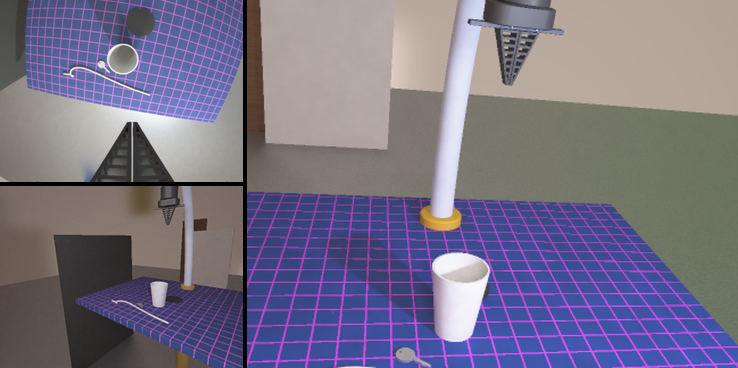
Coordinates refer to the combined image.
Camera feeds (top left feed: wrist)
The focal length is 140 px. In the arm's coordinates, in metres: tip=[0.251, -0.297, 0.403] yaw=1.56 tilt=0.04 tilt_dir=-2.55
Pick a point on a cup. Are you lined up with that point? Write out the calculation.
Cup: at (122, 58)
Going straight down, the gripper lands at: (135, 56)
Error right in the picture ≈ -0.043 m
Error up in the picture ≈ -0.020 m
Picture right, in the arm's axes = (cos(yaw), sin(yaw)) = (cos(1.56), sin(1.56)) = (0.011, 1.000)
Picture up, in the arm's axes = (-sin(yaw), cos(yaw)) = (-1.000, 0.011)
Move = error right * picture right + error up * picture up = -0.043 * (0.011, 1.000) + (-0.020) * (-1.000, 0.011) = (0.020, -0.043) m
Goal = tip + move = (0.251, -0.297) + (0.020, -0.043) = (0.271, -0.340) m
Distance to move = sqrt(0.020^2 + (-0.043)^2) = 0.047 m
Lined up (within 0.02 m)? 0.047 >= 0.02, so no
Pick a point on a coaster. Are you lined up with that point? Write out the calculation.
Coaster: at (140, 22)
Going straight down, the gripper lands at: (135, 56)
Error right in the picture ≈ 0.016 m
Error up in the picture ≈ 0.106 m
Picture right, in the arm's axes = (cos(yaw), sin(yaw)) = (cos(1.56), sin(1.56)) = (0.011, 1.000)
Picture up, in the arm's axes = (-sin(yaw), cos(yaw)) = (-1.000, 0.011)
Move = error right * picture right + error up * picture up = 0.016 * (0.011, 1.000) + 0.106 * (-1.000, 0.011) = (-0.106, 0.017) m
Goal = tip + move = (0.251, -0.297) + (-0.106, 0.017) = (0.145, -0.280) m
Distance to move = sqrt((-0.106)^2 + 0.017^2) = 0.107 m
Lined up (within 0.02 m)? 0.107 >= 0.02, so no
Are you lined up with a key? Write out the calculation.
Key: at (102, 65)
Going straight down, the gripper lands at: (135, 56)
Error right in the picture ≈ -0.115 m
Error up in the picture ≈ -0.044 m
Picture right, in the arm's axes = (cos(yaw), sin(yaw)) = (cos(1.56), sin(1.56)) = (0.011, 1.000)
Picture up, in the arm's axes = (-sin(yaw), cos(yaw)) = (-1.000, 0.011)
Move = error right * picture right + error up * picture up = -0.115 * (0.011, 1.000) + (-0.044) * (-1.000, 0.011) = (0.043, -0.115) m
Goal = tip + move = (0.251, -0.297) + (0.043, -0.115) = (0.294, -0.412) m
Distance to move = sqrt(0.043^2 + (-0.115)^2) = 0.123 m
Lined up (within 0.02 m)? 0.123 >= 0.02, so no
